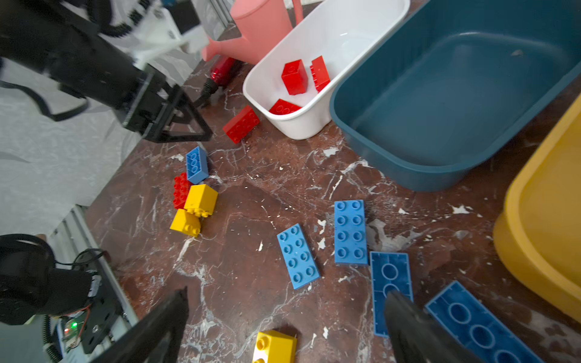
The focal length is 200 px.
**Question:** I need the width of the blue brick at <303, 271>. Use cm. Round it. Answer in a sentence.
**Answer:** From the image, the width of the blue brick at <303, 271> is estimated at 3 centimeters.

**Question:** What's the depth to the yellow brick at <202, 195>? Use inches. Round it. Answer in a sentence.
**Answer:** From the viewpoint of this photo, the yellow brick at <202, 195> is 13 inches away.

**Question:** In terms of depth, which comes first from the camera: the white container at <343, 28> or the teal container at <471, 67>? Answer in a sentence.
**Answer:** In this photo, of the white container at <343, 28> and the teal container at <471, 67>, the one closer to the camera is the teal container.

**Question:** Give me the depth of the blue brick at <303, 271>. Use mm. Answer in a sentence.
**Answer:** Relative to the camera, the blue brick at <303, 271> sits at a depth of 229 millimeters.

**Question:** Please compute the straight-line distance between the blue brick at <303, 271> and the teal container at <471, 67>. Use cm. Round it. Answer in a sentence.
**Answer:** Taking depth into account, the blue brick at <303, 271> and the teal container at <471, 67> are 31 centimeters apart.

